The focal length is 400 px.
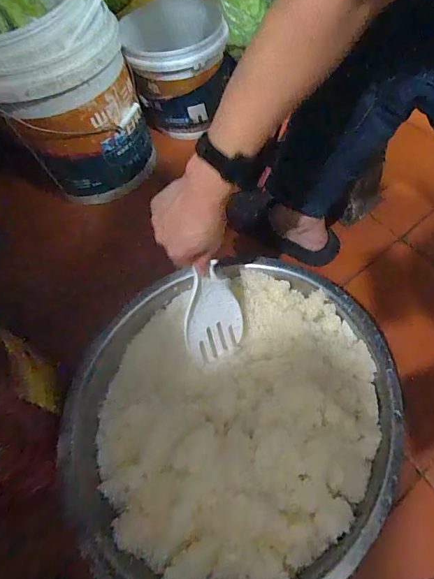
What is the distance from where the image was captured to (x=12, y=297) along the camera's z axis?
2.908ft

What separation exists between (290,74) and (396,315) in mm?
541

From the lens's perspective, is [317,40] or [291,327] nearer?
[317,40]

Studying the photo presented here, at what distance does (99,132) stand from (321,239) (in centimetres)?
51.4

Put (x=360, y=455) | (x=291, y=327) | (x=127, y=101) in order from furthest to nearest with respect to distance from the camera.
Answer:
(x=127, y=101), (x=291, y=327), (x=360, y=455)

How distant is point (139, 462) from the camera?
0.617 m

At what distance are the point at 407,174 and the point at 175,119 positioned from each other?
61.0 cm

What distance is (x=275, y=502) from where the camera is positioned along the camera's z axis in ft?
1.723

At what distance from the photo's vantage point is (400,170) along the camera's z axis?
33.41 inches

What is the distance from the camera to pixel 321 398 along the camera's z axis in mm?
556

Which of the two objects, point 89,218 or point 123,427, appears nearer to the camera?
point 123,427

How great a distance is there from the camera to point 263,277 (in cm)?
69.5

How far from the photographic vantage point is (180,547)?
1.863 ft

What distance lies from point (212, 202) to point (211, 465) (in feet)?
1.039

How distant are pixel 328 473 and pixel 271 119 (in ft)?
1.454

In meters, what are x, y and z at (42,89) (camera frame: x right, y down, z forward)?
(-0.303, -0.360, 0.716)

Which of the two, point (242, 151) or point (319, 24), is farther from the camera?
point (242, 151)

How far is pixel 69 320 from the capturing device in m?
0.898

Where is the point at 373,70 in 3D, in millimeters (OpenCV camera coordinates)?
(187, -263, 421)

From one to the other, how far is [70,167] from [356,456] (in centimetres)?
77.4

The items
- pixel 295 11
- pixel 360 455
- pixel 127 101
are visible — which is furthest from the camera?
pixel 127 101

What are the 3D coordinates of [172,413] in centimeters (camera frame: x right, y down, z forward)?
(-5.4, 16.5, 61.8)

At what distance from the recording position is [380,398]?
0.579 m
